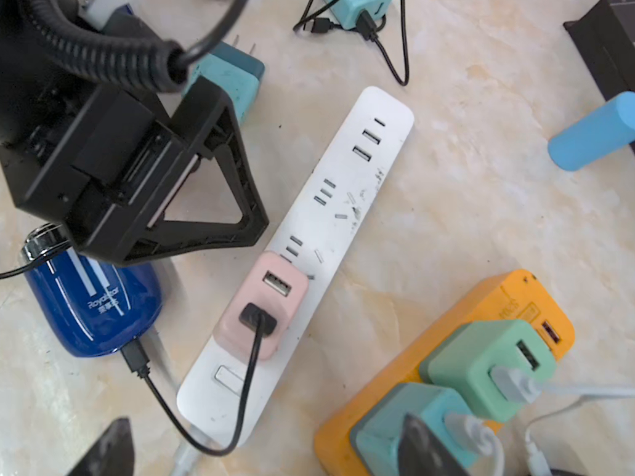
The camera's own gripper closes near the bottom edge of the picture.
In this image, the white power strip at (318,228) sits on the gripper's right.
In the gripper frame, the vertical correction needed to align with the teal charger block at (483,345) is 46 millimetres down.
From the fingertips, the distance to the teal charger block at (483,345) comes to 135 millimetres.
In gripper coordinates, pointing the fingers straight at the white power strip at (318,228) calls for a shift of 29 millimetres right and 28 millimetres down.
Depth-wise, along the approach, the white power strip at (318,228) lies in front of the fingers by 151 millimetres.
